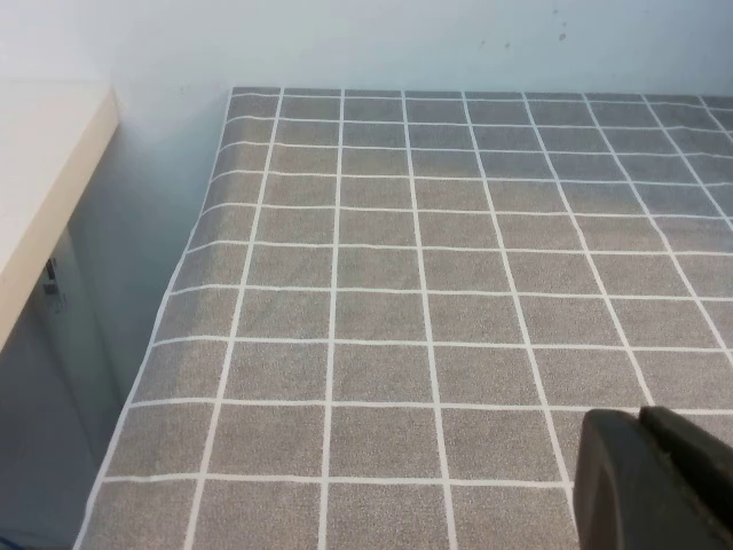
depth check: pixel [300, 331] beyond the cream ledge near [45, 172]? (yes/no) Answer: no
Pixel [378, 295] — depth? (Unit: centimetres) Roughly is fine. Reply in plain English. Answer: From the lens, pixel [378, 295] is about 37 centimetres away.
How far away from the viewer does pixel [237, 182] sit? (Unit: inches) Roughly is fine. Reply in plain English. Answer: The estimated depth of pixel [237, 182] from the camera is 18 inches.
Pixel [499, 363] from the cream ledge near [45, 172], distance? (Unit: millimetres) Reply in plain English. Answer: The straight-line distance between pixel [499, 363] and the cream ledge near [45, 172] is 314 millimetres.
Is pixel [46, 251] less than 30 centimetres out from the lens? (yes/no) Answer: no
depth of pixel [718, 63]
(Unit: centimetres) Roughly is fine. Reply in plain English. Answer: From the viewpoint of this photo, pixel [718, 63] is 57 centimetres away.
